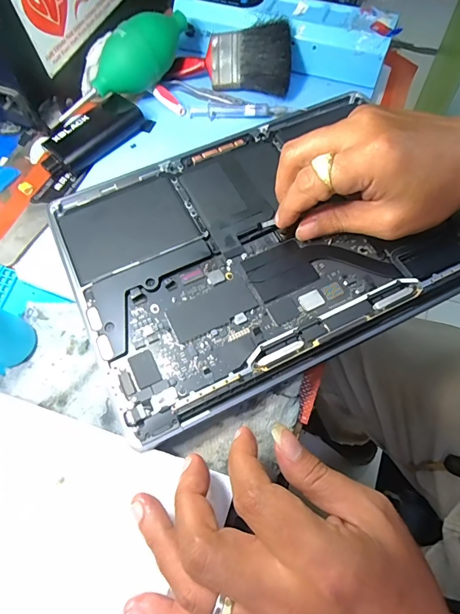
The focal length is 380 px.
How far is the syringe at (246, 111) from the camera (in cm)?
35.5
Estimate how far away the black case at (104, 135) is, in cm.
34.5
